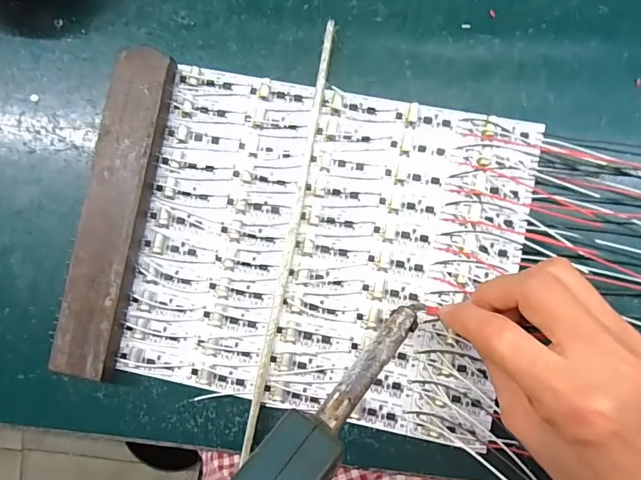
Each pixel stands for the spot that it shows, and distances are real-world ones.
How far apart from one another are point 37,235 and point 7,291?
0.04m

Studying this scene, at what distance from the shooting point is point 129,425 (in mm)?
254

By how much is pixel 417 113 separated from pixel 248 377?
0.628 ft

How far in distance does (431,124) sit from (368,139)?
0.129 feet

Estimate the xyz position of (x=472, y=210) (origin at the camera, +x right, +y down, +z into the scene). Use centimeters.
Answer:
(8.9, -1.7, 25.5)

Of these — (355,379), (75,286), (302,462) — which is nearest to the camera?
(302,462)

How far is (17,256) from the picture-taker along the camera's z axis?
0.854 ft

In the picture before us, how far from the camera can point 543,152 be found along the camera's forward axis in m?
0.26

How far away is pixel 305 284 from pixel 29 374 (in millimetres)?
184

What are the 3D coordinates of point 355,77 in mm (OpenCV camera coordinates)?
(22, -101, 269)

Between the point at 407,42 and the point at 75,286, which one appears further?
the point at 407,42

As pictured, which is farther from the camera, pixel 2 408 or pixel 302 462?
pixel 2 408

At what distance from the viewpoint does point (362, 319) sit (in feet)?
0.84

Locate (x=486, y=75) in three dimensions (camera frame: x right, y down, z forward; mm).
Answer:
(102, -102, 270)

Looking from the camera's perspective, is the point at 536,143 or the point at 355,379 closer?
the point at 355,379

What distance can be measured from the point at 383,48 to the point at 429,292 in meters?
0.15

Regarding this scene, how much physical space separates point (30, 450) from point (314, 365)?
1048 millimetres

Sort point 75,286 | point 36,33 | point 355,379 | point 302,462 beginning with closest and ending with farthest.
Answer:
point 302,462 → point 355,379 → point 75,286 → point 36,33

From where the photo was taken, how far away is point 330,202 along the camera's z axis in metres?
0.26

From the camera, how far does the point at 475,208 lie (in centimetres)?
25.5

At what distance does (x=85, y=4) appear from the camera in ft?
0.89

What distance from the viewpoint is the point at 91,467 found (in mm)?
964

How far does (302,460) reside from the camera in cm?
15.6
